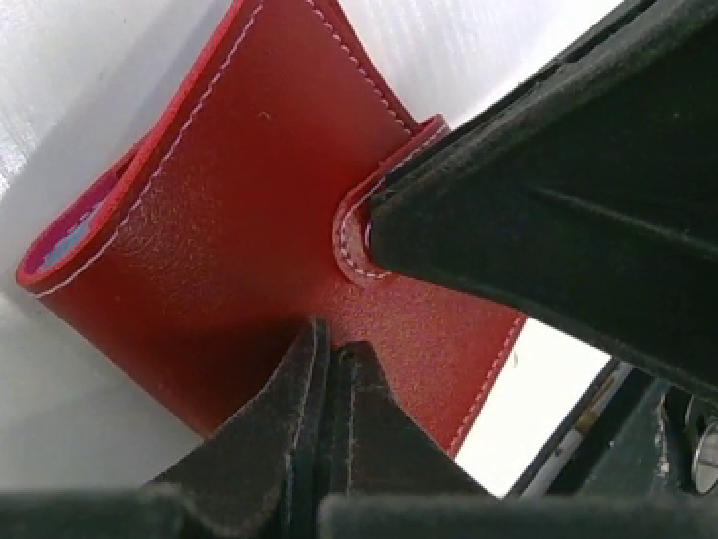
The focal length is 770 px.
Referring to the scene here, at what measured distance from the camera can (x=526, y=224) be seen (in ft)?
0.414

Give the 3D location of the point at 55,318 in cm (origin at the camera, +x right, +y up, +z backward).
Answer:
(-5.0, -0.8, -12.6)

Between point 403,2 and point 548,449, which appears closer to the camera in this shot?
point 403,2

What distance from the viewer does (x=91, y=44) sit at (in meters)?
0.123

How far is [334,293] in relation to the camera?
149mm

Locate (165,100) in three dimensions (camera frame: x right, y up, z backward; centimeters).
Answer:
(-3.3, 2.9, -13.3)

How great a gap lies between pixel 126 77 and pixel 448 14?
0.082 metres

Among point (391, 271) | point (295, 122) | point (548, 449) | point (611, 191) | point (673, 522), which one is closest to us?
point (673, 522)

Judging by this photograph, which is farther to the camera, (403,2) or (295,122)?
(403,2)

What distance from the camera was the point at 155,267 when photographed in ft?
0.404

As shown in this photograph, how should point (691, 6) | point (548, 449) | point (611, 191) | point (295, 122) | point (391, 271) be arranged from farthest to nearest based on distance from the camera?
point (548, 449)
point (391, 271)
point (295, 122)
point (611, 191)
point (691, 6)

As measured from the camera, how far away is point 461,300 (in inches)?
6.79

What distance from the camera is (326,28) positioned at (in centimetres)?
13.7

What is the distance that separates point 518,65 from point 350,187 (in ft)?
0.252

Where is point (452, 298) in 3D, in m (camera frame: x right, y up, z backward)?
(0.021, -0.006, -0.171)

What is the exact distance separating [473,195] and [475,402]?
70 mm

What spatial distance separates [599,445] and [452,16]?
16.0cm

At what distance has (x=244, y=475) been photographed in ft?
0.272

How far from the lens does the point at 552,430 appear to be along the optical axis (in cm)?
23.8

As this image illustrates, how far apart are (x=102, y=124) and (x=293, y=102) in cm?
3.2

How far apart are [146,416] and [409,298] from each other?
0.058 metres

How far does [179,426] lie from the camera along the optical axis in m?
0.145

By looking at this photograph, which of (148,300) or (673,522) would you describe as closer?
(673,522)
